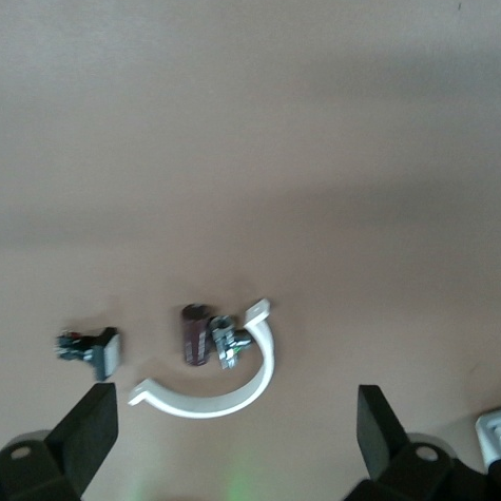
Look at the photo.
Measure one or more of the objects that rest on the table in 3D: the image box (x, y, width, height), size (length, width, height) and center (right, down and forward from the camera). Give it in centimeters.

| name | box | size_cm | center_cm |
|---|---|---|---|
| dark brown cylinder | [181, 304, 30, 62] | [6.0, 2.9, 2.6] | [-5.5, 8.7, 43.1] |
| white curved plastic part | [129, 298, 146, 121] | [19.5, 9.7, 2.5] | [-3.2, 13.7, 45.7] |

